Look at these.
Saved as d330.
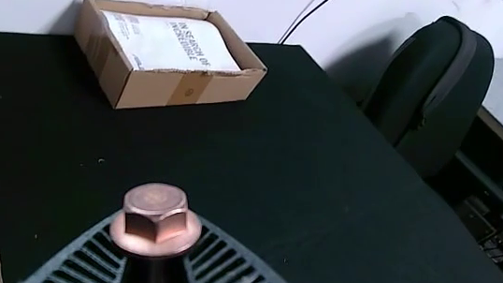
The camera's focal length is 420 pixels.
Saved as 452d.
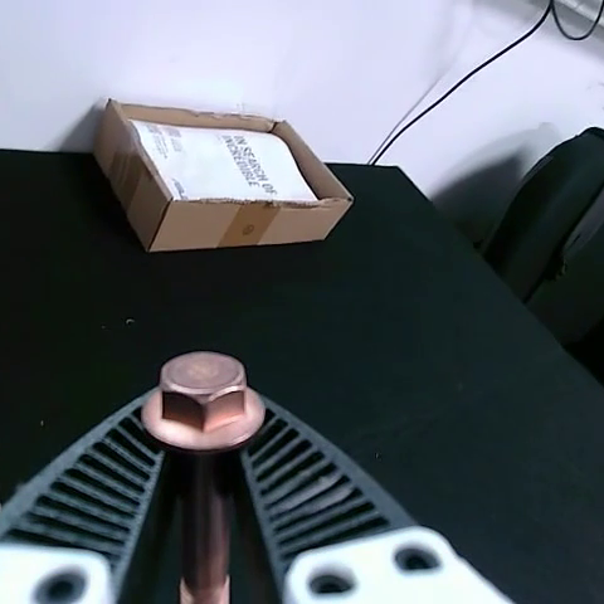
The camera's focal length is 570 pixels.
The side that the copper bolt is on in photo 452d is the left.
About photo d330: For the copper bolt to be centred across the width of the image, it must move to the right.
